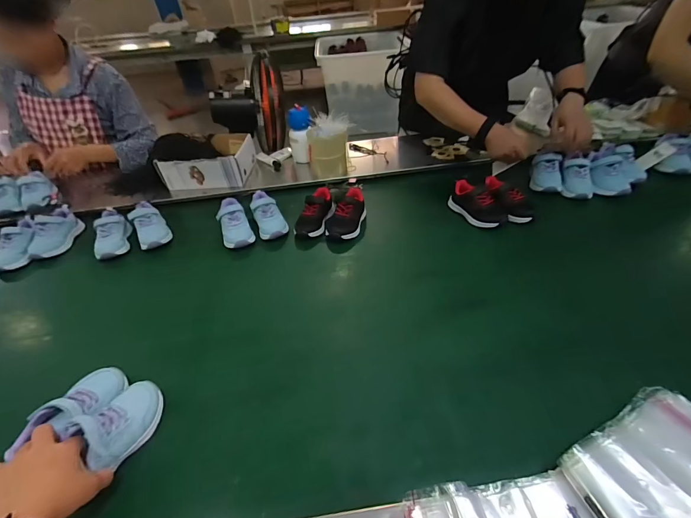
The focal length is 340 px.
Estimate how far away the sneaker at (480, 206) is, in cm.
79.5
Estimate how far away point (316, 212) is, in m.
0.786
